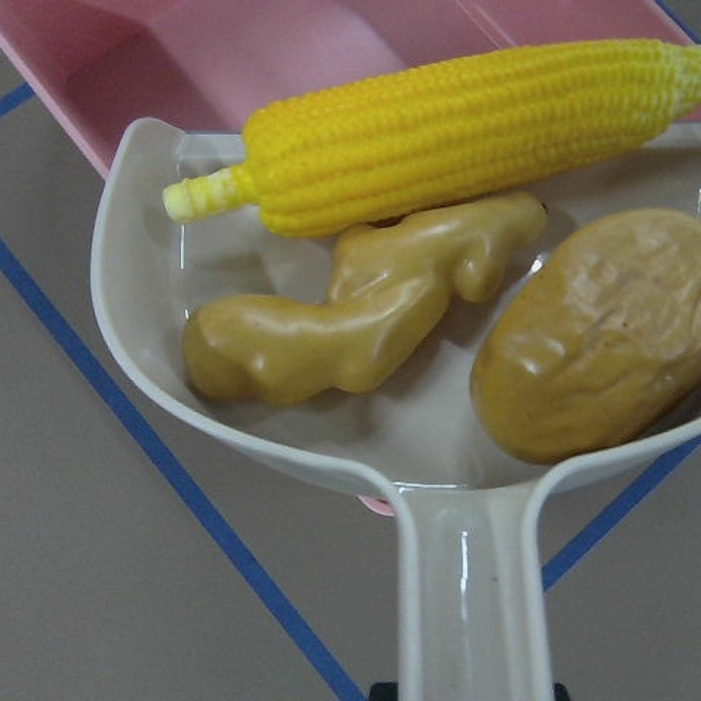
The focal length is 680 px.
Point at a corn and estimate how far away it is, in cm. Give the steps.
Pixel: (414, 139)
Edge pixels: (435, 64), (469, 197)
Size in pixels = √((469 − 435)² + (197 − 64)²) = 137 px
Actual size ≈ 4.2 cm
Distance = focal length × actual size / size in pixels = 680 × 4.2 / 137 = 20.8 cm
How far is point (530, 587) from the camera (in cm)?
13.1
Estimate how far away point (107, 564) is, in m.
0.337
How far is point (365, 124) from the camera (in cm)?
20.4
